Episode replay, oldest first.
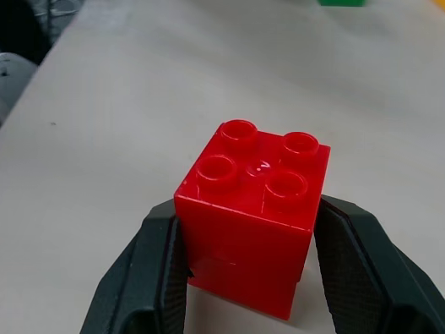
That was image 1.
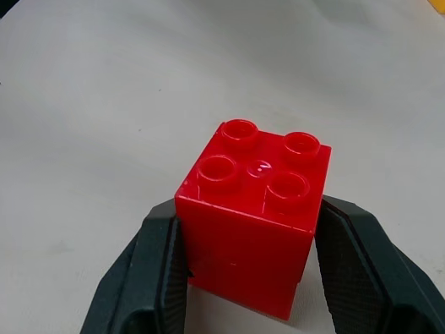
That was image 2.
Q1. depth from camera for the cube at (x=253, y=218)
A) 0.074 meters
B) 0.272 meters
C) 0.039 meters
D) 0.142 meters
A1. A

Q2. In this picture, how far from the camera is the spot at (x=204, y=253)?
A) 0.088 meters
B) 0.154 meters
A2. A

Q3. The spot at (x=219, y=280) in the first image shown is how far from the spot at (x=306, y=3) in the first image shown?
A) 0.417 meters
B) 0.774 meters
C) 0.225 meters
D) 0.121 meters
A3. C

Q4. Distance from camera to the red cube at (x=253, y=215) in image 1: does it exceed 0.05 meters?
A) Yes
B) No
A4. A

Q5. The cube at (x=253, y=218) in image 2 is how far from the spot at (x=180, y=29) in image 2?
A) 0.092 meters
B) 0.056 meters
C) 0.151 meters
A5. C

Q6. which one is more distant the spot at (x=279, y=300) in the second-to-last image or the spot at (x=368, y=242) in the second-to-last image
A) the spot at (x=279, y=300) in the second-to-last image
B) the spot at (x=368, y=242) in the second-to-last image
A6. A

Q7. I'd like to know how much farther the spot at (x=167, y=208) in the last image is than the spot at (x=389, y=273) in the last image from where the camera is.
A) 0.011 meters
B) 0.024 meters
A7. B

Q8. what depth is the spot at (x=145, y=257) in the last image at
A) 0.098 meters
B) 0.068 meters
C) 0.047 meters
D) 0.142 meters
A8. B

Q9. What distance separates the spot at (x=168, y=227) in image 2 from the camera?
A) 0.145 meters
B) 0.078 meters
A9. B

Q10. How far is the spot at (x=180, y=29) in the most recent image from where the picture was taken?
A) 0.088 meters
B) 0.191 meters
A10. B

